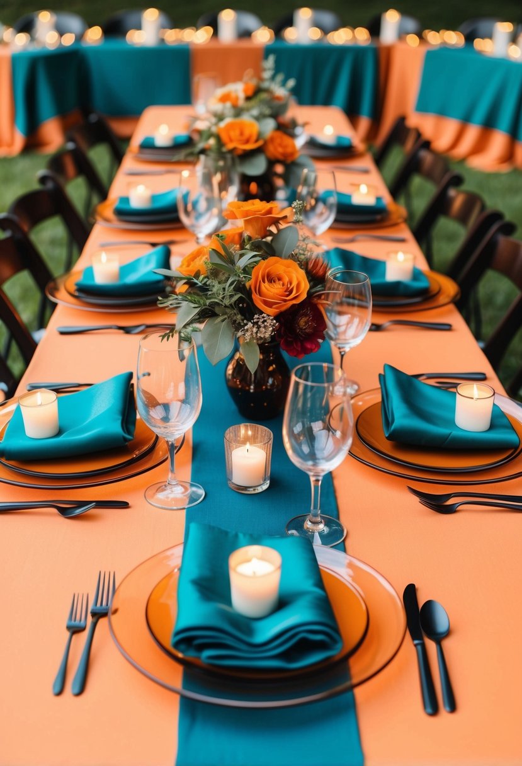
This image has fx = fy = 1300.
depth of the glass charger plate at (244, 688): 136.3cm
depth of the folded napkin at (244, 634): 139.4cm
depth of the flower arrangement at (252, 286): 177.5cm
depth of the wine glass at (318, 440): 156.0cm
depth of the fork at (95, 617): 149.8cm
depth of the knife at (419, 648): 145.8cm
